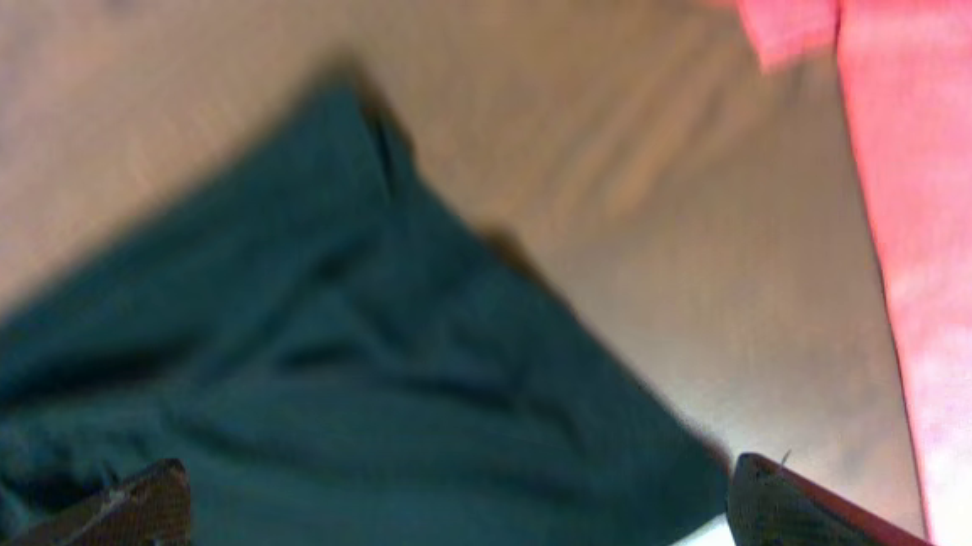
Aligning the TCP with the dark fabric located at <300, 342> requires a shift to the left.
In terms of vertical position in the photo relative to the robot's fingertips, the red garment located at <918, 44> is further up.
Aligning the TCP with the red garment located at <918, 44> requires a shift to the right.
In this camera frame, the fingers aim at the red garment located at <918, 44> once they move up.
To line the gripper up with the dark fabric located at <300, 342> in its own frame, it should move 3.7 inches left and 3.4 inches down.
